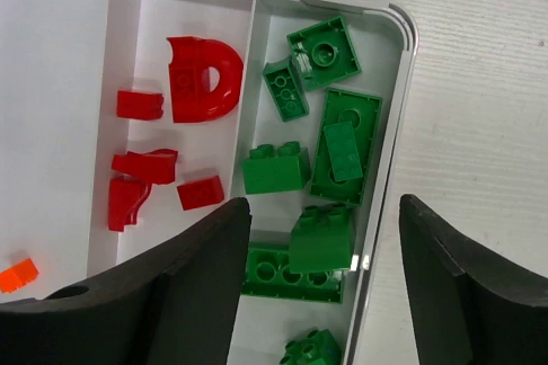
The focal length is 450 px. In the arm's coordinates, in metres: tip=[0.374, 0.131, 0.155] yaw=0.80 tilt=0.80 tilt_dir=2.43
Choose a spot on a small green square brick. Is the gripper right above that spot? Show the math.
Small green square brick: pixel (343, 151)
Where the gripper would land: (341, 171)
Gap right in the picture ≈ 0.001 m
Gap up in the picture ≈ 0.011 m
Picture right, in the arm's axes = (cos(yaw), sin(yaw)) = (cos(0.80), sin(0.80)) = (0.697, 0.717)
Picture up, in the arm's axes = (-sin(yaw), cos(yaw)) = (-0.717, 0.697)
Move = gap right × picture right + gap up × picture up = 0.001 × (0.697, 0.717) + 0.011 × (-0.717, 0.697) = (-0.007, 0.008) m
New position = tip + move = (0.374, 0.131) + (-0.007, 0.008) = (0.367, 0.139) m
Length of the move = √((-0.007)² + 0.008²) = 0.011 m
Lined up (within 0.02 m)? 0.011 < 0.02, so yes
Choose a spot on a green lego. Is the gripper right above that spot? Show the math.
Green lego: pixel (323, 50)
Where the gripper would land: (341, 171)
Gap right in the picture ≈ -0.010 m
Gap up in the picture ≈ 0.067 m
Picture right, in the arm's axes = (cos(yaw), sin(yaw)) = (cos(0.80), sin(0.80)) = (0.697, 0.717)
Picture up, in the arm's axes = (-sin(yaw), cos(yaw)) = (-0.717, 0.697)
Move = gap right × picture right + gap up × picture up = -0.010 × (0.697, 0.717) + 0.067 × (-0.717, 0.697) = (-0.055, 0.040) m
New position = tip + move = (0.374, 0.131) + (-0.055, 0.040) = (0.319, 0.171) m
Length of the move = √((-0.055)² + 0.040²) = 0.068 m
Lined up (within 0.02 m)? 0.068 ≥ 0.02, so no
